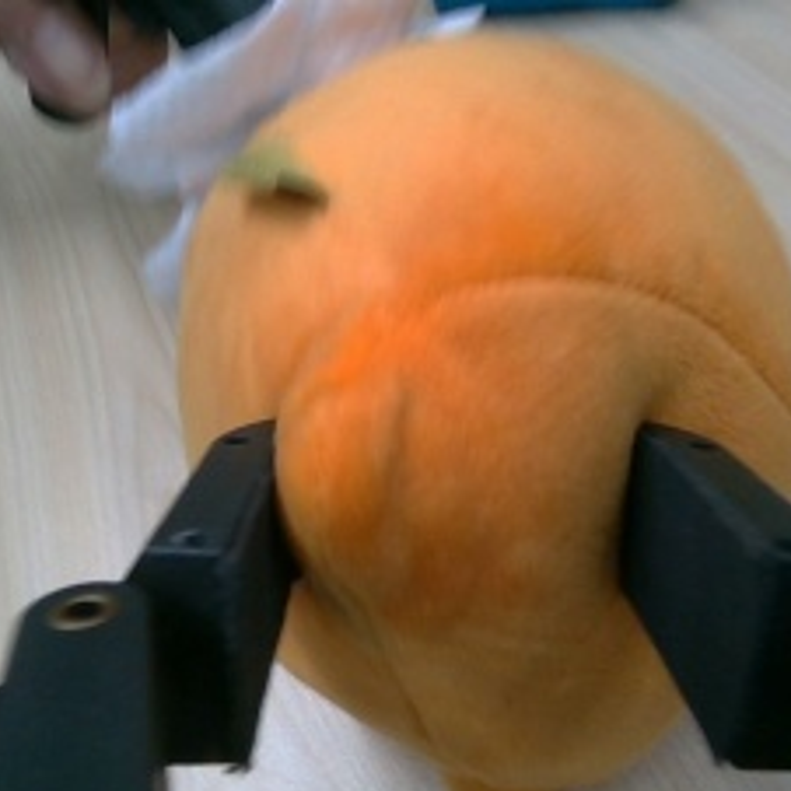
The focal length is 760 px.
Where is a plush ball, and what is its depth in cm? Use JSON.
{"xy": [484, 435], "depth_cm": 8.3}
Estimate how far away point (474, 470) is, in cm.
8.3
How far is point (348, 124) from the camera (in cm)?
9.7
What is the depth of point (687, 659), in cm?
8.0
